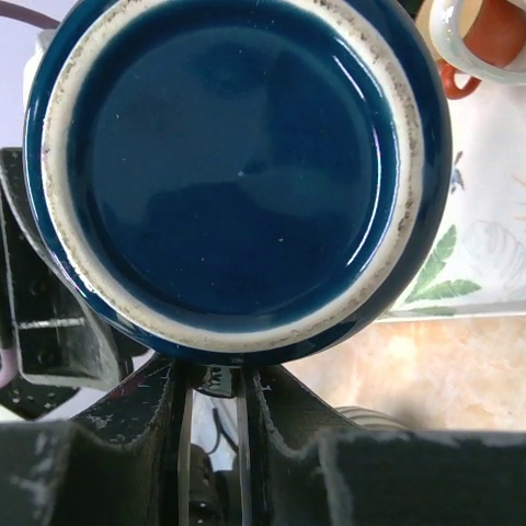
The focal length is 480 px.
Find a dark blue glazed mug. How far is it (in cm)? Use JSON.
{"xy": [239, 123], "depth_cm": 9.1}
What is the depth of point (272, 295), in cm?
9.7
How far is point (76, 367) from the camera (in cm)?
17.9
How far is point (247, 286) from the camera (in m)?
0.097
